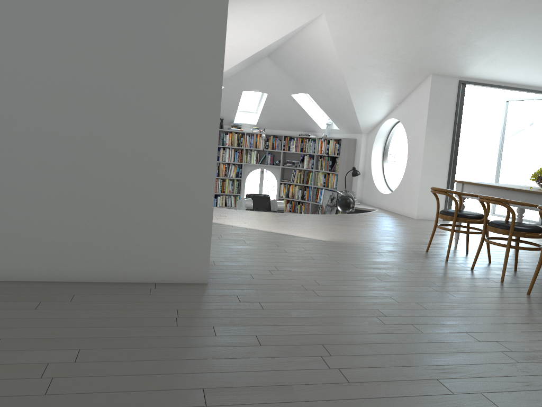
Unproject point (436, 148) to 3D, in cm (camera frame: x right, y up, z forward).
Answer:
(281, 69, 797)

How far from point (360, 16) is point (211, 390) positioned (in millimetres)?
5701

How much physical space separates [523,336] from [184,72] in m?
2.69

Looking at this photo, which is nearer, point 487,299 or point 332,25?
point 487,299

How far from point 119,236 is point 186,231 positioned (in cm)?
44

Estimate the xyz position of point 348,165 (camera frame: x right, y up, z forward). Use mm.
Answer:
(1696, 523, 10333)

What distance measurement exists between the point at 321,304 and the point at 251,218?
359 cm

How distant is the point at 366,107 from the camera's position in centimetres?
891

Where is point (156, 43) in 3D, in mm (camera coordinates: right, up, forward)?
(-753, 961, 3098)

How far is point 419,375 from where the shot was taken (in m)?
2.18

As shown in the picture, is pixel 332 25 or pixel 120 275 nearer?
pixel 120 275

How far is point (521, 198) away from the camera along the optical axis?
466 cm

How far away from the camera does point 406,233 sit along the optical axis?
251 inches

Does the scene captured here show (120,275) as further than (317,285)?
No

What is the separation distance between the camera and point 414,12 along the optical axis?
6.36 metres

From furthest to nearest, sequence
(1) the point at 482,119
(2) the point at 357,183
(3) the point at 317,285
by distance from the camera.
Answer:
(1) the point at 482,119, (2) the point at 357,183, (3) the point at 317,285

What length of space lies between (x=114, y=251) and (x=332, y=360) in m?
1.68

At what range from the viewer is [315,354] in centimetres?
232

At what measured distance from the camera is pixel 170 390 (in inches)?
73.7

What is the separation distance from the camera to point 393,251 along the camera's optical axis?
503 cm

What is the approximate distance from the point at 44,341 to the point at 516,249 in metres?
4.17

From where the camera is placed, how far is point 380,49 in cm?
713

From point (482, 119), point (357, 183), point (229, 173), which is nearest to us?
point (357, 183)
